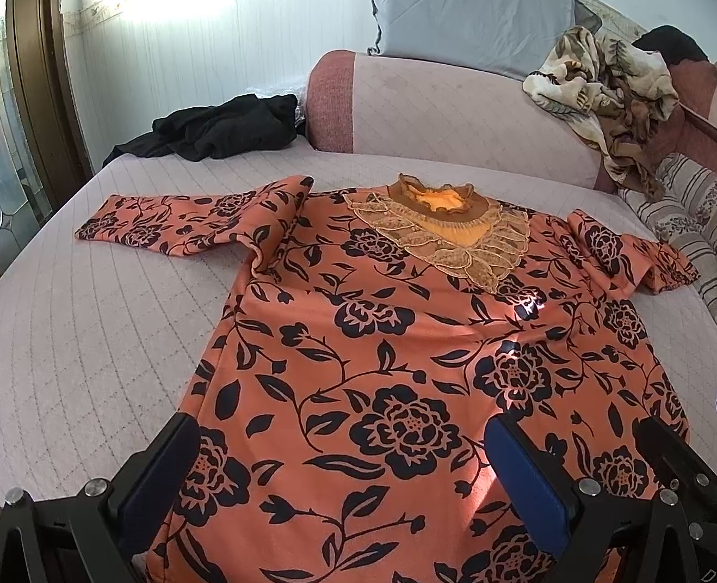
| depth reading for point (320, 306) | 11.7 inches |
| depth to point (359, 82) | 25.0 inches |
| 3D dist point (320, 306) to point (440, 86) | 24.5 inches |
